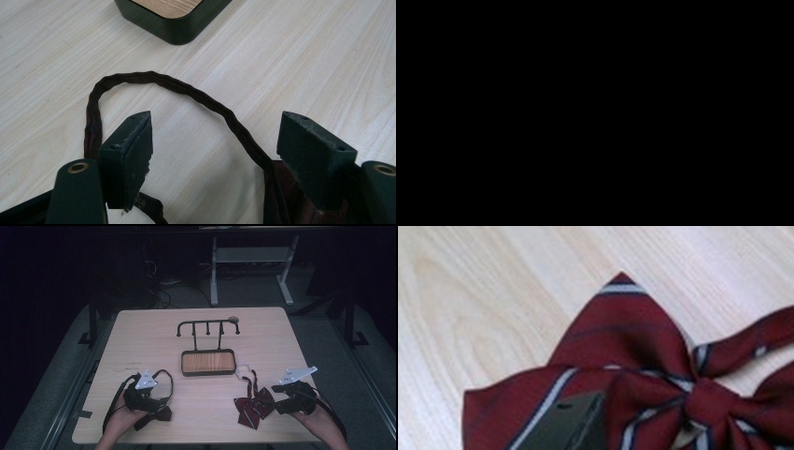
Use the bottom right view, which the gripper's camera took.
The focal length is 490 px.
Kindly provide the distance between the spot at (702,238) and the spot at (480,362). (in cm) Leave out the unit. 10.6
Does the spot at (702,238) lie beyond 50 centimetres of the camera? No.
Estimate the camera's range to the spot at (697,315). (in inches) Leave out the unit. 7.8
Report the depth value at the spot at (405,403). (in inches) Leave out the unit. 8.1
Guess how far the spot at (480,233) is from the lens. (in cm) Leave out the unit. 23.8
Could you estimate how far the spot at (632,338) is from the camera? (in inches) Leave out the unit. 7.4
